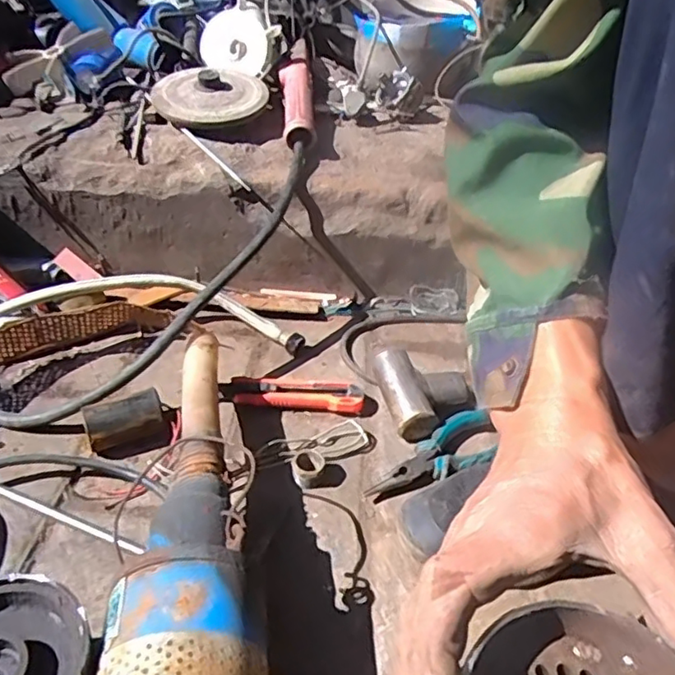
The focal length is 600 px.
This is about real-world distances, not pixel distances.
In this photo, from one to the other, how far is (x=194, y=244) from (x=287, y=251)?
0.369ft

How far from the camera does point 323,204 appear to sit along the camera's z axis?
0.715m

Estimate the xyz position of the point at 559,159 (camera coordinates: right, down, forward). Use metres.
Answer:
(0.129, -0.104, 0.344)

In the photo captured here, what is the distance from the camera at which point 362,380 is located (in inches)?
25.29

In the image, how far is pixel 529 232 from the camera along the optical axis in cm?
33.8

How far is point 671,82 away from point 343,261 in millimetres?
517

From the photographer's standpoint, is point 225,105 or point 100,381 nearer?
point 100,381

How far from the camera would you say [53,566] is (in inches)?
17.97

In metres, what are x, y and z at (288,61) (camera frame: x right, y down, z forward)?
(-0.073, -0.411, 0.870)

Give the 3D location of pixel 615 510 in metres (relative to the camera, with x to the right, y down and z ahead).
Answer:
(0.115, 0.072, 0.255)

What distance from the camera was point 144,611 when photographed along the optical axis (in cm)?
33.3

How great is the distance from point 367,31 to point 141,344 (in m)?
0.599

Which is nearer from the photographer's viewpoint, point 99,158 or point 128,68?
point 99,158

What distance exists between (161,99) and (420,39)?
1.286 feet

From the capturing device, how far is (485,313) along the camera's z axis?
360 millimetres

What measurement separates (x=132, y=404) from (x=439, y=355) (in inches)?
13.57

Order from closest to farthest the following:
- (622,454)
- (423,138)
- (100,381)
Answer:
1. (622,454)
2. (100,381)
3. (423,138)

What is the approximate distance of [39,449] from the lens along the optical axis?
1.786 feet

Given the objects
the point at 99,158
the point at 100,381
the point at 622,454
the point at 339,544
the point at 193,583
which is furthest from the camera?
the point at 99,158

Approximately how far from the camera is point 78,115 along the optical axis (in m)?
0.767

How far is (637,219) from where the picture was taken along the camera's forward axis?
0.280 metres

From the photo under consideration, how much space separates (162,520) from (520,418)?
239 millimetres

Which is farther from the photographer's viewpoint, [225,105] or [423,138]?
[423,138]
